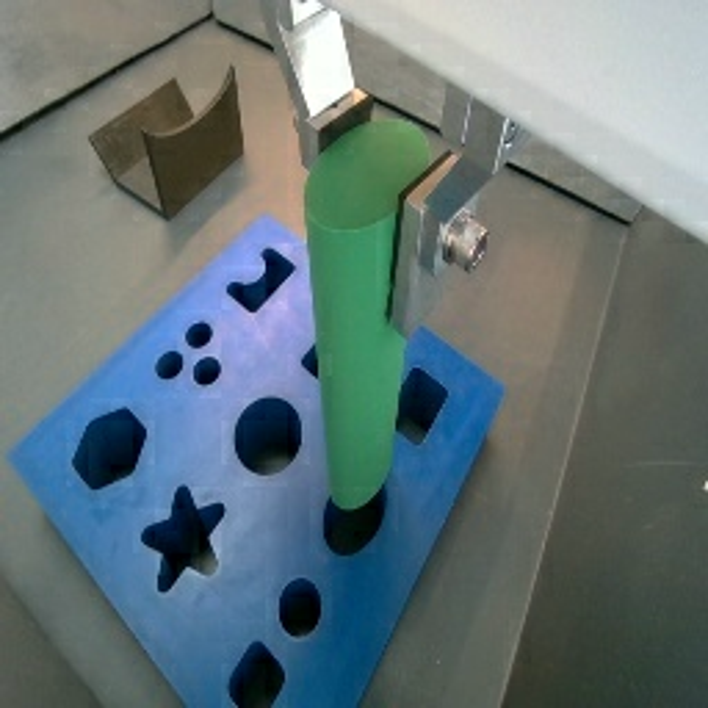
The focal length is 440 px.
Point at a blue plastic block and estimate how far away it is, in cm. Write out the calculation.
Location: (189, 477)
Opposite edges: (140, 329), (402, 607)
Size in the image = sqrt((402 - 140)**2 + (607 - 329)**2) = 382 px
Physical size ~ 22.5 cm
Depth = focal length * physical size / size in the image = 440 * 22.5 / 382 = 25.9 cm
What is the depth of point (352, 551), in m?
0.29
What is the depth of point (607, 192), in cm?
47.9
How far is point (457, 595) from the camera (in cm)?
28.1
